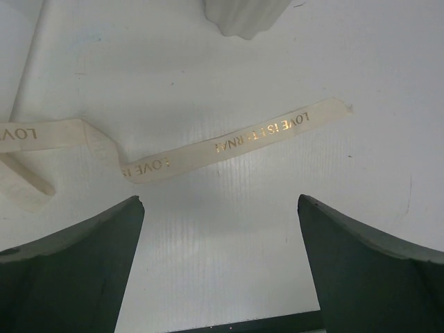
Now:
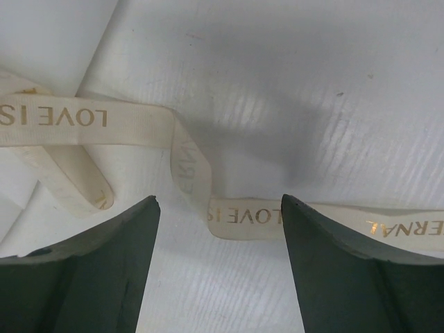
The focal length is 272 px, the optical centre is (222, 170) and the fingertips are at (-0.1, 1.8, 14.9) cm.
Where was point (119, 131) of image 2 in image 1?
[46, 140]
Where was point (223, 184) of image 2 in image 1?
[126, 155]
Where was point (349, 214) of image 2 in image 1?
[202, 145]
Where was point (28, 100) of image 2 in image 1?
out of view
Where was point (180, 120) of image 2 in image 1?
[86, 123]
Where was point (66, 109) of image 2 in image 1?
[7, 129]
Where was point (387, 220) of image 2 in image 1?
[221, 141]
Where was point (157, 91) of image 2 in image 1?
[66, 110]
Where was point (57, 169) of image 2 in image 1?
[10, 171]
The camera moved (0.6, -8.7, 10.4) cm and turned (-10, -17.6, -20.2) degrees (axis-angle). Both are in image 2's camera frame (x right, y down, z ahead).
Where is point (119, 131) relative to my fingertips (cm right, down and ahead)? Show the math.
In image 1: (46, 140)
Lens distortion: small
Without the rotation = (46, 140) rotated by (10, 17.6, 20.2) degrees = (167, 57)
Parallax in y = 57 - 131 = -74 px
Pixels from centre = 57 - 170 = -113 px
Depth = (focal length × move down - pixels from centre × move ahead) / parallax = (272 × (-8.7) - (-113) × 10.4) / (-74) = (-2366.4 - (-1175.2)) / (-74) = -1191.2 / (-74) = 16.1 cm
Right of the camera = (x - centre x) × depth / focal length = (119 - 222) × 16.1 / 272 = -6.1 cm
Down from the camera = (y - centre y) × depth / focal length = (131 - 170) × 16.1 / 272 = -2.3 cm
From the fingertips = (right, down, depth) - fingertips = (-6.1, -2.3, 16.1) - (-0.1, 1.8, 14.9) = (-6.0, -4.1, 1.2) cm
Is that point where the fingertips would close? no
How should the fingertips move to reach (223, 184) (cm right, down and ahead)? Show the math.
In image 1: (126, 155)
Lens distortion: small
Without the rotation = (126, 155) rotated by (10, 17.6, 20.2) degrees = (229, 92)
Parallax in y = 92 - 184 = -92 px
Pixels from centre = 92 - 170 = -78 px
Depth = (focal length × move down - pixels from centre × move ahead) / parallax = (272 × (-8.7) - (-78) × 10.4) / (-92) = (-2366.4 - (-811.2)) / (-92) = -1555.2 / (-92) = 16.9 cm
Right of the camera = (x - centre x) × depth / focal length = (223 - 222) × 16.9 / 272 = 0.1 cm
Down from the camera = (y - centre y) × depth / focal length = (184 - 170) × 16.9 / 272 = 0.9 cm
From the fingertips = (right, down, depth) - fingertips = (0.1, 0.9, 16.9) - (-0.1, 1.8, 14.9) = (0.2, -0.9, 2.0) cm
Is that point where the fingertips would close? no
